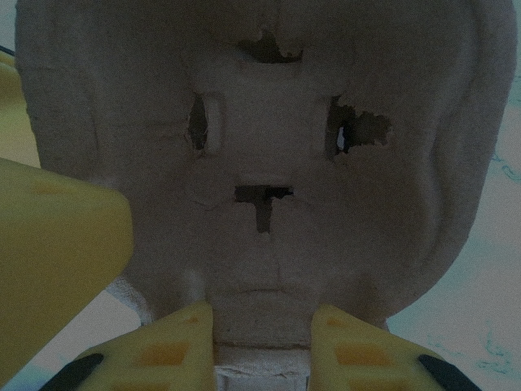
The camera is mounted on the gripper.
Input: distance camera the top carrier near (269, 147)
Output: around 11.1 centimetres
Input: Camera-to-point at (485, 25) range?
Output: around 6.6 centimetres
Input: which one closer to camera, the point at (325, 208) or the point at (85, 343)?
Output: the point at (325, 208)
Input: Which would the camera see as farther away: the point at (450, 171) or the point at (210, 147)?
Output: the point at (210, 147)
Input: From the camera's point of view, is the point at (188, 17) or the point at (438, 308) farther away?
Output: the point at (438, 308)
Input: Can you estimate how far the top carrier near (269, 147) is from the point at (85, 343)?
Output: around 23.0 centimetres
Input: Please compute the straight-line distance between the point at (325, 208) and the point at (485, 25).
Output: around 6.2 centimetres
